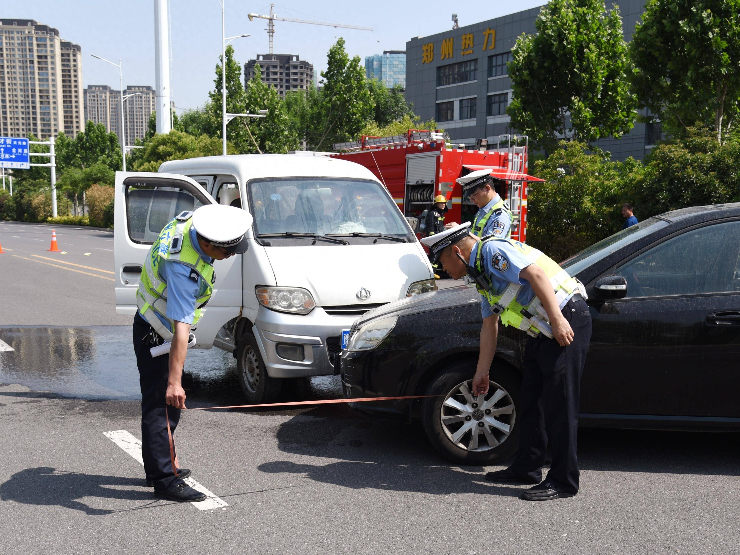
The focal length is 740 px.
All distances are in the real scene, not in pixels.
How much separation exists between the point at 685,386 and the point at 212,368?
195 inches

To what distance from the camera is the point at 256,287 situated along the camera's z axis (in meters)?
5.93

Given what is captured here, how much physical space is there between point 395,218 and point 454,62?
181 feet

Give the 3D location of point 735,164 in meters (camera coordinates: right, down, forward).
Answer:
(6.93, -2.15, 14.14)

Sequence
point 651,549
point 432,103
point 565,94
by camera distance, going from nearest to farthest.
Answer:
point 651,549
point 565,94
point 432,103

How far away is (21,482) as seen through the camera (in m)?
4.41

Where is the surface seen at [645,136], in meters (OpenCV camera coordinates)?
(16.62, -8.49, 44.95)

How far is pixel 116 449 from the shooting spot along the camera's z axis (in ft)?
16.5

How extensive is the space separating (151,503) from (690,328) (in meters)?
3.25

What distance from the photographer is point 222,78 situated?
4080 cm

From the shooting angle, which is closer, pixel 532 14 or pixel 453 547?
pixel 453 547

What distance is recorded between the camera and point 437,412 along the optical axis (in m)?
4.64

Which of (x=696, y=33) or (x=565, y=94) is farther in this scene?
(x=565, y=94)

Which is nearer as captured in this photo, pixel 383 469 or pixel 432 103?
pixel 383 469

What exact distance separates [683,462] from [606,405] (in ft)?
2.47

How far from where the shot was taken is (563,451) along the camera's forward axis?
4.13 meters

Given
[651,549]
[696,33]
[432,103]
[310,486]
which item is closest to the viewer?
[651,549]

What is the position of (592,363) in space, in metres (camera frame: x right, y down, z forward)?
(1.33, 0.51, 4.44)

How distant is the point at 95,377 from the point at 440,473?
4.20m

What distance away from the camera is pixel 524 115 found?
81.6 ft

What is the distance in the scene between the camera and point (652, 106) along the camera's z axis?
2071 cm

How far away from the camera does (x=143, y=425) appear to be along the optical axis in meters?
4.16

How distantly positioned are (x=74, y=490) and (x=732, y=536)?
3.54 meters
